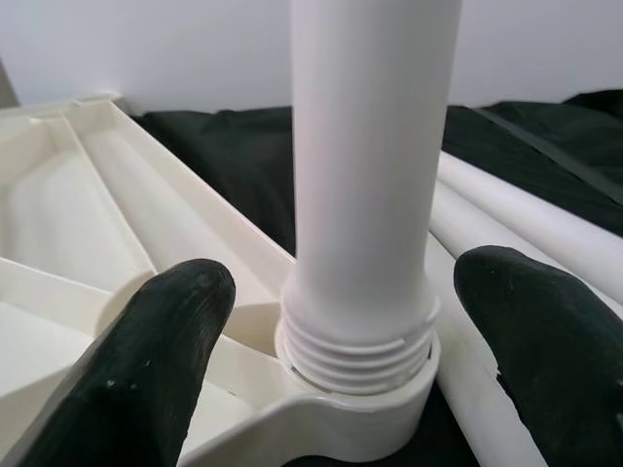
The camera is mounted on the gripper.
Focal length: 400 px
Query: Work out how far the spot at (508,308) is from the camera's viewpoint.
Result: around 7.9 cm
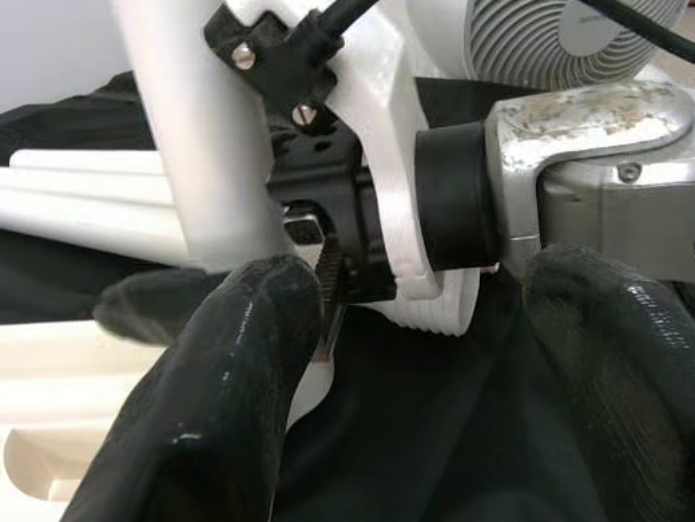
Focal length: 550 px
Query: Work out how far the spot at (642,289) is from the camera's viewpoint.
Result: around 7.0 cm
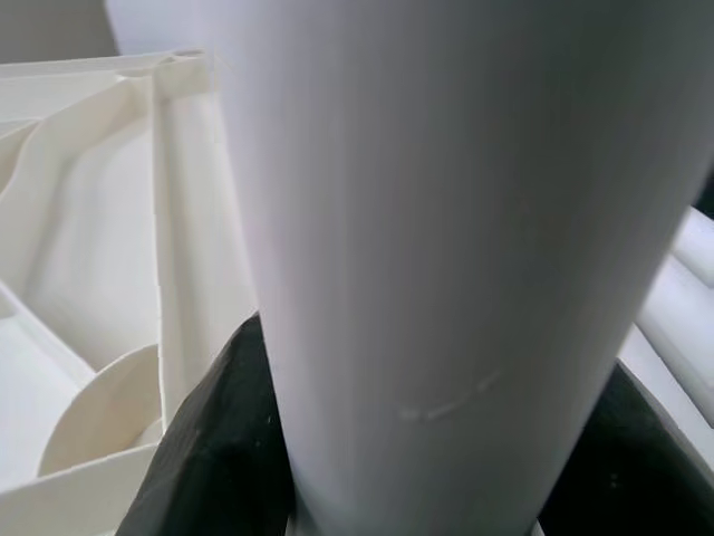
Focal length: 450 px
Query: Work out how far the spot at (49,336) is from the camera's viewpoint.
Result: around 16.2 cm
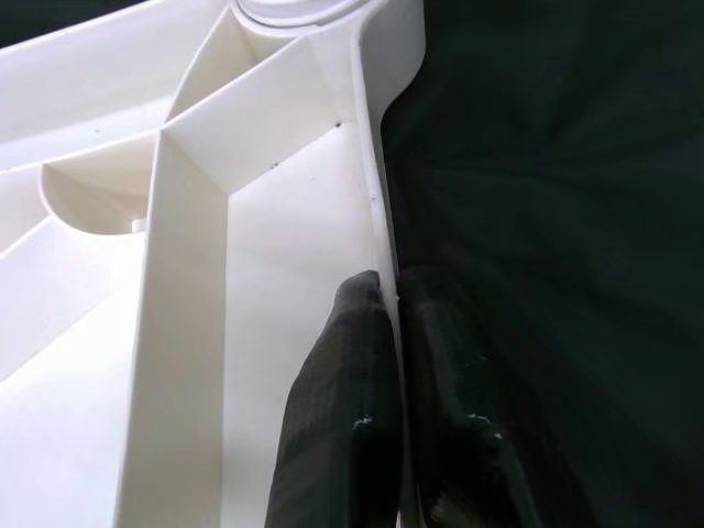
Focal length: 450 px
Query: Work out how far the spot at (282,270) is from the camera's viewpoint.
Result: around 14.0 cm
